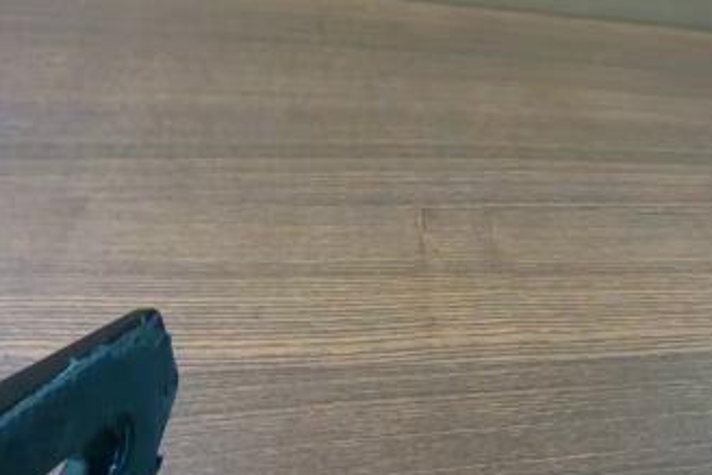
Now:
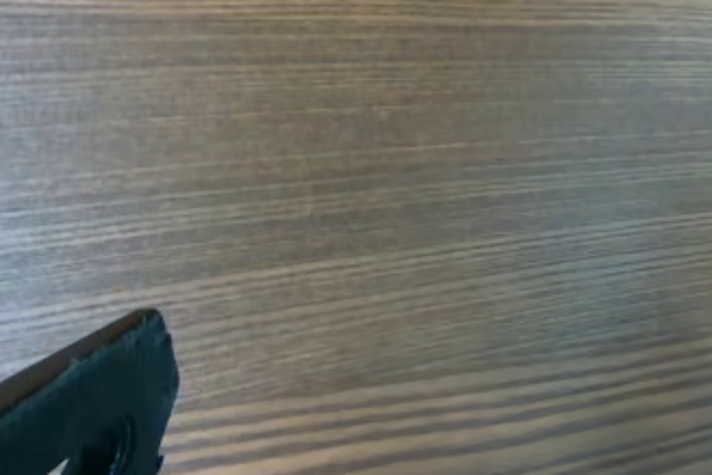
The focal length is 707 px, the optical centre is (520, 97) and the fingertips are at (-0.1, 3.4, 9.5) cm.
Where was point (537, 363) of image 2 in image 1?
out of view
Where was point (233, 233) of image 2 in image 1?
out of view
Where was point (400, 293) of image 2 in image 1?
out of view
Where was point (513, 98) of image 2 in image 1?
[626, 414]
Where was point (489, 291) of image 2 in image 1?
out of view
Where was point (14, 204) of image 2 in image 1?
out of view
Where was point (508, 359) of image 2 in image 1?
out of view
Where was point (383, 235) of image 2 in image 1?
out of view
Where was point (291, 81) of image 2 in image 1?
[440, 408]
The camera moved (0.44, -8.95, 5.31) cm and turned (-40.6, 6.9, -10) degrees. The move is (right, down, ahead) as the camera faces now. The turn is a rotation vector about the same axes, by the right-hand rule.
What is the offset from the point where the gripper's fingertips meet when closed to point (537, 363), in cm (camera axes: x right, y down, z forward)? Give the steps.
Match in image 1: out of view, so can't triangulate
Depth ≈ 23.6 cm
Right of the camera = (x - centre x) × depth / focal length = (537 - 520) × 23.6 / 707 = 0.6 cm
Down from the camera = (y - centre y) × depth / focal length = (363 - 97) × 23.6 / 707 = 8.9 cm
Offset = (right, down, depth) - fingertips = (0.6, 8.9, 23.6) - (-0.1, 3.4, 9.5) = (0.7, 5.5, 14.1) cm
If I closed now, would that point be between the fingertips? no
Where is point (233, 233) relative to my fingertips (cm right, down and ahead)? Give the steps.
Match in image 1: out of view, so can't triangulate
Depth ≈ 21.1 cm
Right of the camera = (x - centre x) × depth / focal length = (233 - 520) × 21.1 / 707 = -8.6 cm
Down from the camera = (y - centre y) × depth / focal length = (233 - 97) × 21.1 / 707 = 4.1 cm
Offset = (right, down, depth) - fingertips = (-8.6, 4.1, 21.1) - (-0.1, 3.4, 9.5) = (-8.5, 0.7, 11.6) cm
If I closed now, would that point be between the fingertips? no
